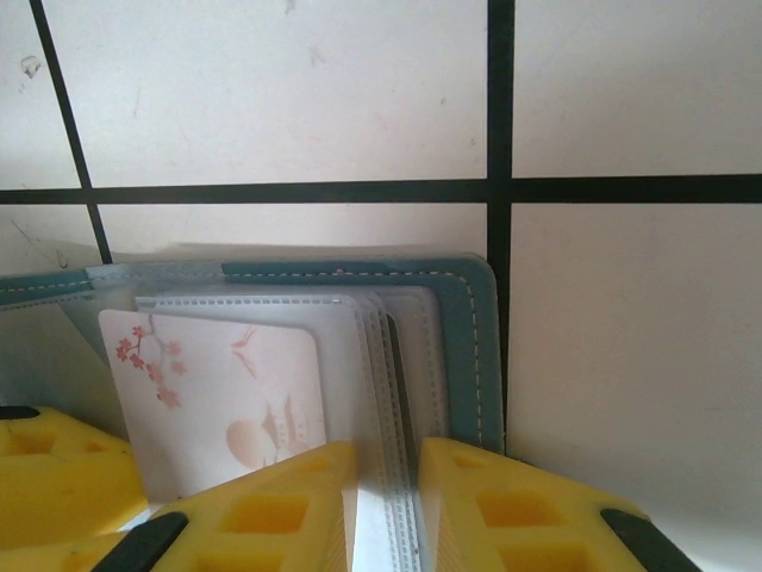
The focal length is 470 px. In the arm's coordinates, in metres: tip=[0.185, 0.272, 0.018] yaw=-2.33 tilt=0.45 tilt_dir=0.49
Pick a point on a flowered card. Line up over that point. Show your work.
Flowered card: at (220, 399)
Where the gripper would land: (391, 464)
Gap right in the picture: about -0.038 m
Gap up in the picture: about 0.008 m
Picture right, in the arm's axes = (cos(yaw), sin(yaw)) = (cos(-2.33), sin(-2.33)) = (-0.688, -0.725)
Picture up, in the arm's axes = (-sin(yaw), cos(yaw)) = (0.725, -0.688)
Move = gap right * picture right + gap up * picture up = -0.038 * (-0.688, -0.725) + 0.008 * (0.725, -0.688) = (0.032, 0.022) m
Goal = tip + move = (0.185, 0.272) + (0.032, 0.022) = (0.217, 0.294) m
Length of the move = sqrt(0.032^2 + 0.022^2) = 0.039 m
Lined up to begin with (within 0.02 m)? 0.039 >= 0.02, so no
